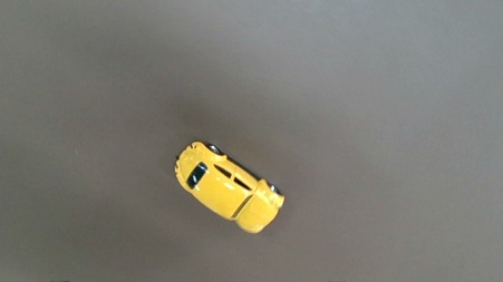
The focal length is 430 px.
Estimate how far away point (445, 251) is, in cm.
42.4
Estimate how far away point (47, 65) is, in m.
0.40
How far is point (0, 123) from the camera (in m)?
0.41
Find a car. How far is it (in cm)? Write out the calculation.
Position in the image: (229, 187)
Edges: (178, 155), (273, 218)
Size in the image = sqrt((273 - 178)^2 + (218 - 155)^2) = 114 px
Real size: about 10.5 cm
Distance from the camera = focal length * real size / size in the image = 430 * 10.5 / 114 = 39.6 cm
